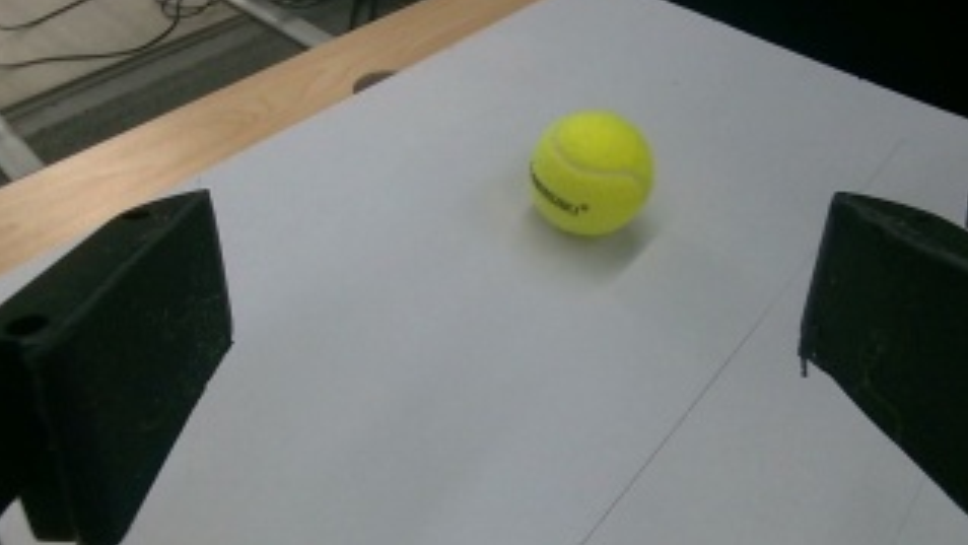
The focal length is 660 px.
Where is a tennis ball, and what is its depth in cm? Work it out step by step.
Pixel: (595, 159)
Endpoints: (564, 226), (618, 117)
Span in the image = √((618 − 564)² + (226 − 117)²) = 122 px
Real span ≈ 6.2 cm
Depth = focal length × real span / span in the image = 660 × 6.2 / 122 = 33.5 cm
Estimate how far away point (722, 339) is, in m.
0.33
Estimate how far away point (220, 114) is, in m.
0.48
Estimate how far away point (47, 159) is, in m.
1.45
